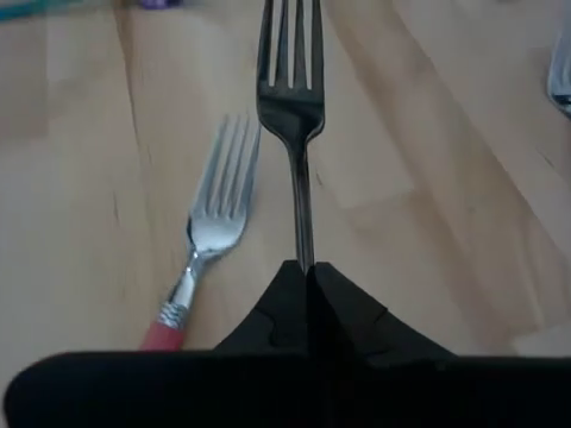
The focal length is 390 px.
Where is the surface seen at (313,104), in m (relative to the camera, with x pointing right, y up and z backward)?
(0.009, 0.035, -0.124)

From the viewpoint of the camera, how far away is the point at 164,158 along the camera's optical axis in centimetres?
20.0

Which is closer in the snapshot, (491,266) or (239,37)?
(491,266)

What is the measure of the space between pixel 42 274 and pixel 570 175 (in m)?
0.266

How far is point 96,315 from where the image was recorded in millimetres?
161

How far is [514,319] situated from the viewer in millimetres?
166

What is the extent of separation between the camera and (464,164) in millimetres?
205

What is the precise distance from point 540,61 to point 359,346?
263 mm

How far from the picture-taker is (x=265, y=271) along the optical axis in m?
0.173

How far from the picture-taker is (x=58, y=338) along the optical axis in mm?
156

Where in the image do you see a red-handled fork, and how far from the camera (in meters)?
(209, 226), 0.181 meters

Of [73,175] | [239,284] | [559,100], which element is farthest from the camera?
[559,100]

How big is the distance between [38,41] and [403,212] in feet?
0.806

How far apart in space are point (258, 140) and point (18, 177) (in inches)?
4.88

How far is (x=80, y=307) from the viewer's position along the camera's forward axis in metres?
0.163

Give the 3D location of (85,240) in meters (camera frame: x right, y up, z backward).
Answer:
(-0.093, -0.012, -0.177)

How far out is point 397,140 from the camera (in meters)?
0.211

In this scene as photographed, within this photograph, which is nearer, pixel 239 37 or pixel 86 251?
pixel 86 251
